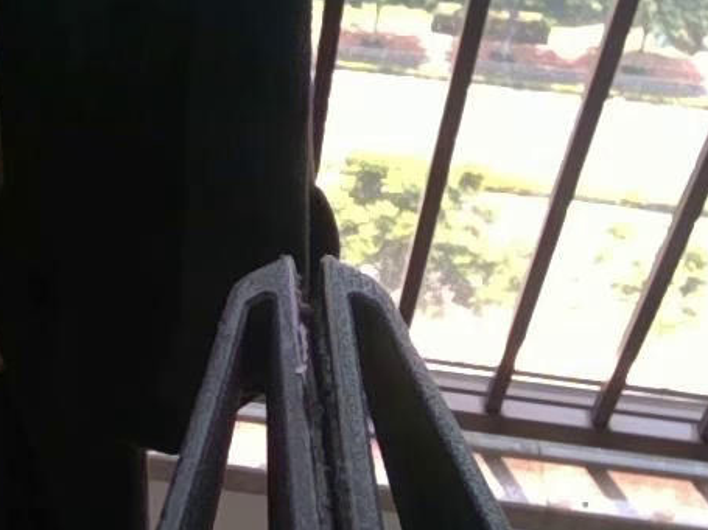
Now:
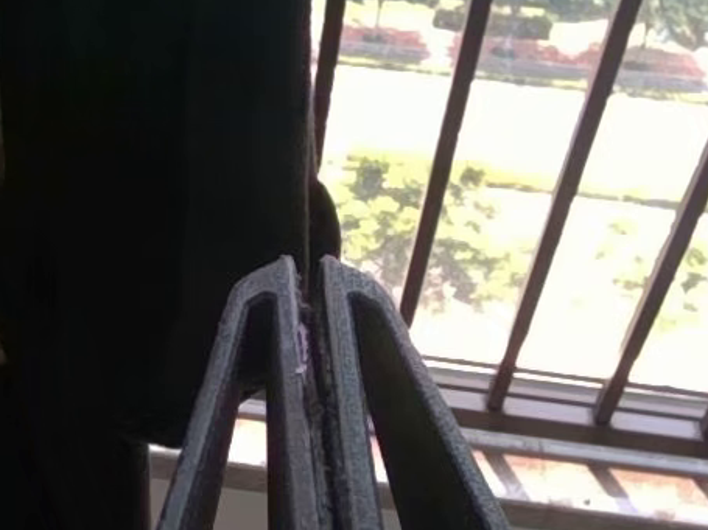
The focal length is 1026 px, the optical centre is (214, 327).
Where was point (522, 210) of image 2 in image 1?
[520, 214]
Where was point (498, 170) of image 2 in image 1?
[497, 174]
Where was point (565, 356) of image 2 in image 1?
[563, 359]
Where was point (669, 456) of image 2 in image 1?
[667, 458]
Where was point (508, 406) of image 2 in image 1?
[506, 408]
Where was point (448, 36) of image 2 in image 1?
[447, 40]
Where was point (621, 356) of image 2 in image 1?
[619, 359]
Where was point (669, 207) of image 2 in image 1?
[667, 211]
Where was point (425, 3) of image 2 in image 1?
[423, 8]
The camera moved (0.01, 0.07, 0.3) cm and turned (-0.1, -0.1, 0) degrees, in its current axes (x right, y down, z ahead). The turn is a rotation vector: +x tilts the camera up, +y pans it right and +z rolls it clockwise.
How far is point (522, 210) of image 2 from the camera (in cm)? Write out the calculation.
Same point in image 1: (520, 214)
Lens distortion: small
With the camera's turn undone = (520, 214) rotated by (0.1, 0.1, 0) degrees = (522, 212)
Shift in y = 212 − 210 = 2 px, too small to triangulate
Depth by eye ≈ 106.2 cm
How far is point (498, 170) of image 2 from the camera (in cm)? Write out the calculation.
Same point in image 1: (497, 174)
Lens distortion: small
With the camera's turn undone = (497, 174) rotated by (0.1, 0.1, 0) degrees = (499, 172)
Shift in y = 172 − 170 = 2 px, too small to triangulate
Depth by eye ≈ 103.4 cm
